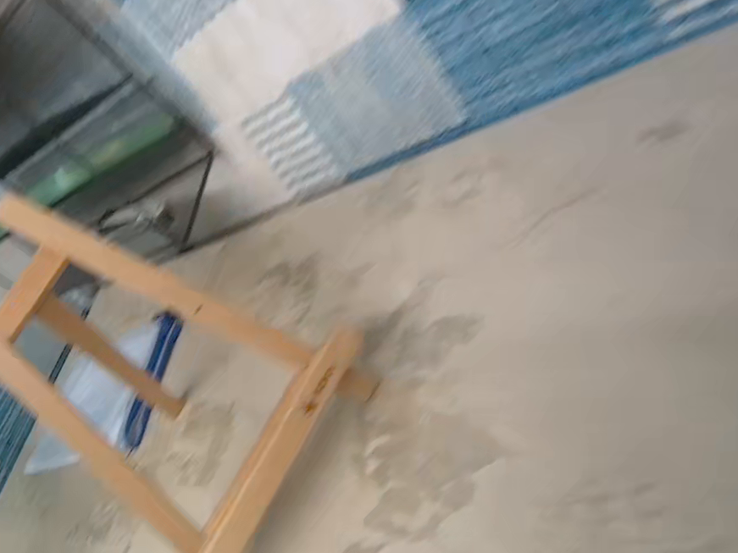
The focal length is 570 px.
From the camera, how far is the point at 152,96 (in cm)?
58.5

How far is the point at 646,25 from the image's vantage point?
19.08 inches

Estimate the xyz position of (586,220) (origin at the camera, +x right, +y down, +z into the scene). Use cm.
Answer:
(12.8, -3.0, 41.1)

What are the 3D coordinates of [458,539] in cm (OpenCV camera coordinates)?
(4.6, 13.4, 32.3)

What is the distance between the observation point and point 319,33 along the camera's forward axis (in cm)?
52.1

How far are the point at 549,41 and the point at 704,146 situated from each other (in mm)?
151

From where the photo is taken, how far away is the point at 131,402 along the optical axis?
554 mm

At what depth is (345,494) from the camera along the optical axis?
0.377 m

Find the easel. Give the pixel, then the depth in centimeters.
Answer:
(163, 391), 50.4 centimeters

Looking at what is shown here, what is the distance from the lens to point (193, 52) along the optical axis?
0.552m

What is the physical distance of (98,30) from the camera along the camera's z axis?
0.545 meters

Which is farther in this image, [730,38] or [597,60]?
[597,60]

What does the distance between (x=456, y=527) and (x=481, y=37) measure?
0.354m

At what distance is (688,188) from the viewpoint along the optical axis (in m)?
0.387

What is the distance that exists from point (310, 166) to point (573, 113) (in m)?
0.253

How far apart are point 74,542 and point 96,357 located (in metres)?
0.228

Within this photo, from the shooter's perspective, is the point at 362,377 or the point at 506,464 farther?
the point at 362,377

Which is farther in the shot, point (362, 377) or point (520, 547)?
point (362, 377)
